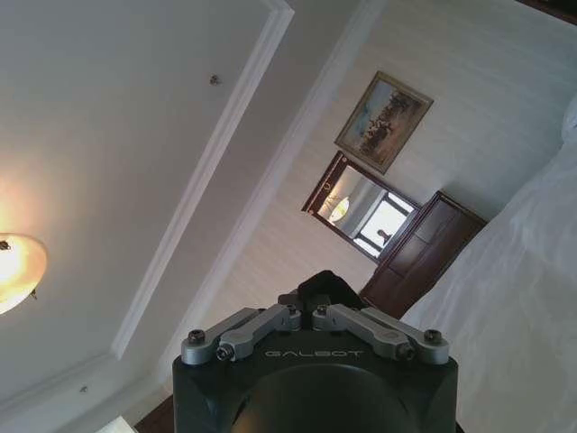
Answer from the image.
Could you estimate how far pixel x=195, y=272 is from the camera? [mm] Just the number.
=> 4123
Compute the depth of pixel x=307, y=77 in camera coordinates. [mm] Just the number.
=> 3421
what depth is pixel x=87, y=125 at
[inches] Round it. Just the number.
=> 81
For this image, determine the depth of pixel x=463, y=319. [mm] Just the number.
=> 743
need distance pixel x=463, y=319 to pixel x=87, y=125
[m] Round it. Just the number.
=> 2.17
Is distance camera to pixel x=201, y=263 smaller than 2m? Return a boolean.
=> False
